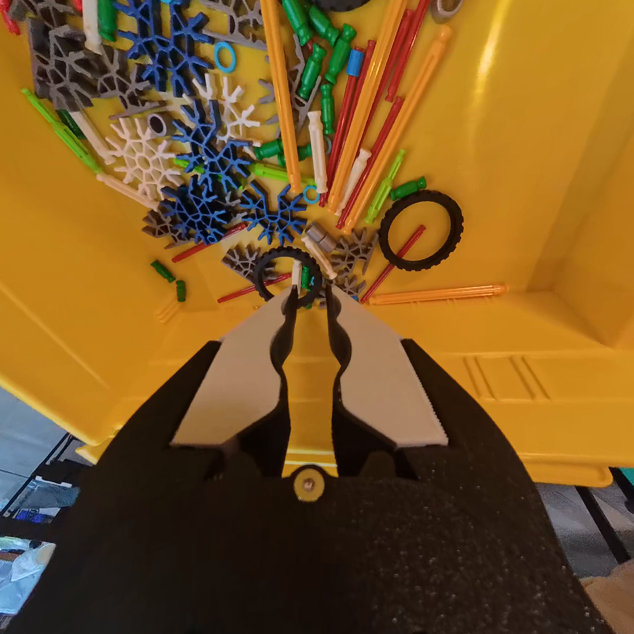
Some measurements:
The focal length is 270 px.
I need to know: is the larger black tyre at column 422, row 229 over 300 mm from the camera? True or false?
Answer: false
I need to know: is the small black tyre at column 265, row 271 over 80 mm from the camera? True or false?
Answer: true
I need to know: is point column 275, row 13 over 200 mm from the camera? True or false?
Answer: false
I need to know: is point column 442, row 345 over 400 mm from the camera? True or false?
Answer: false
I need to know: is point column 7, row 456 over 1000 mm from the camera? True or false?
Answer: true
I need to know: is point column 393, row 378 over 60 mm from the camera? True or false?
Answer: true
